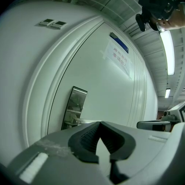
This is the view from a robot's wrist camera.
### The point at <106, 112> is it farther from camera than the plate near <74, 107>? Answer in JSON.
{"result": true}

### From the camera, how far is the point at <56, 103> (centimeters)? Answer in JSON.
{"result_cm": 20.0}

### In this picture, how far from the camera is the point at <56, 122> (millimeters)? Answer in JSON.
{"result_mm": 195}

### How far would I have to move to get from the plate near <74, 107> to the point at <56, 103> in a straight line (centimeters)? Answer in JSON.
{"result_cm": 7.8}

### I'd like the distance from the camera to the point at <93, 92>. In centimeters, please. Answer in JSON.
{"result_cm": 28.1}

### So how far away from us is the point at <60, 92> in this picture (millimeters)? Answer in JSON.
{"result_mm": 208}

